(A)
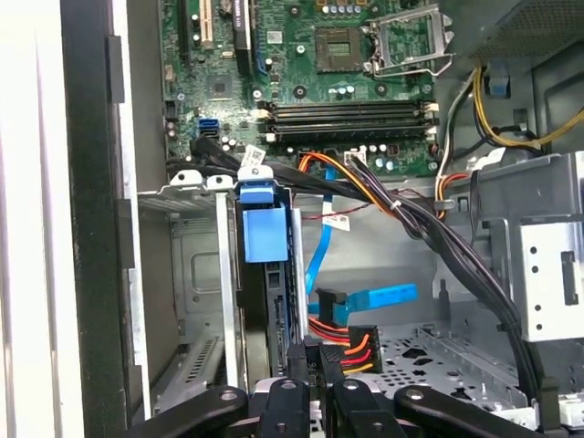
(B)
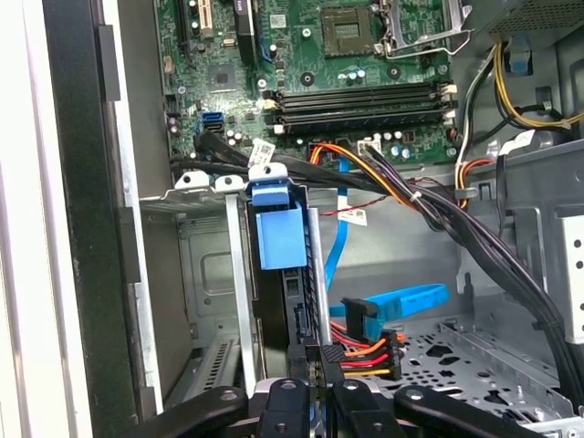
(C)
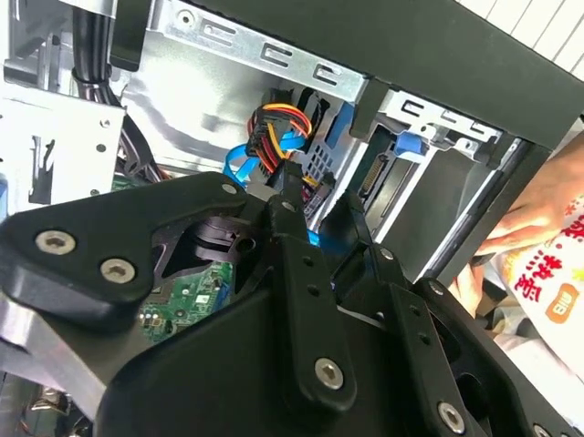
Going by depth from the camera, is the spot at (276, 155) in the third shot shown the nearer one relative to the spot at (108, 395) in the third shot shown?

No.

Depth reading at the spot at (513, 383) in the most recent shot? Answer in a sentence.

The distance between the lens and the spot at (513, 383) in the most recent shot is 8.7 cm.

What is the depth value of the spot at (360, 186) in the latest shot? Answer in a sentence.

The spot at (360, 186) in the latest shot is at a depth of 20.5 cm.

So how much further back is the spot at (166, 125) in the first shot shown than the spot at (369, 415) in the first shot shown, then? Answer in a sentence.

Measured from the camera, the spot at (166, 125) in the first shot shown sits behind the spot at (369, 415) in the first shot shown by 21.4 cm.

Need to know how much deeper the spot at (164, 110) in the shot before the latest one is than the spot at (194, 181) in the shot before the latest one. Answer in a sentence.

How much farther the spot at (164, 110) in the shot before the latest one is than the spot at (194, 181) in the shot before the latest one from the camera: 13.0 cm.

